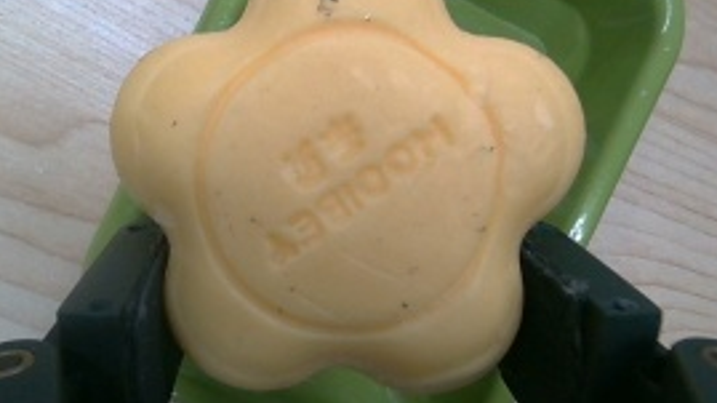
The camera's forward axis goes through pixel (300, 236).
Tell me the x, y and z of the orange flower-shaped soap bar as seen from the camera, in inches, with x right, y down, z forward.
(0.2, -0.5, 2.7)
